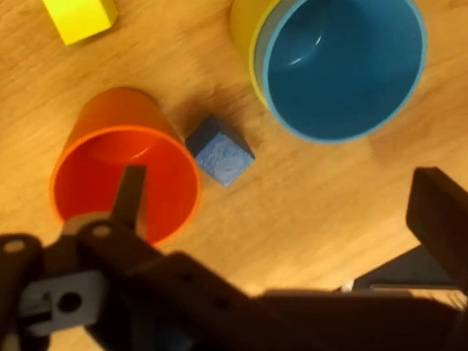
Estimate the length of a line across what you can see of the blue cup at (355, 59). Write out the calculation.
Physical size ≈ 7.7 cm
Edge pixels: (254, 59), (425, 59)
Size in the image = 425 - 254 = 171 px
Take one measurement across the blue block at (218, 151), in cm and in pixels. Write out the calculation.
Physical size ≈ 4.3 cm
Edge pixels: (195, 128), (241, 173)
Size in the image = sqrt((241 - 195)^2 + (173 - 128)^2) = 64 px
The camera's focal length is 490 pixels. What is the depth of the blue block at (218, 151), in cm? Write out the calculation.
Depth = focal length * physical size / size in the image = 490 * 4.3 / 64 = 32.9 cm
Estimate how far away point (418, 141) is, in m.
0.369
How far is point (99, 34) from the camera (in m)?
0.299
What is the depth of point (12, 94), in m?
0.306
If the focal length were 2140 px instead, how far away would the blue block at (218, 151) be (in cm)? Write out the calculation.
Depth = focal length * physical size / size in the image = 2140 * 4.3 / 64 = 143.8 cm
